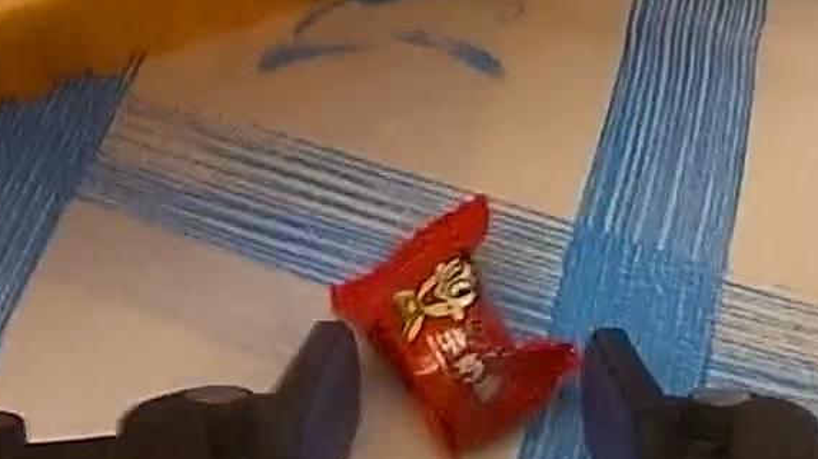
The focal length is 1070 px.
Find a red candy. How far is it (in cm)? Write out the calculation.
Location: (421, 306)
Endpoints: (402, 245), (533, 411)
Size in the image = sqrt((533 - 402)^2 + (411 - 245)^2) = 211 px
Physical size ≈ 3.5 cm
Distance from the camera = focal length * physical size / size in the image = 1070 * 3.5 / 211 = 17.7 cm
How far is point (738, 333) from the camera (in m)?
0.186
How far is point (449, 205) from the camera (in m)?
0.192
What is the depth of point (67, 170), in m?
0.183
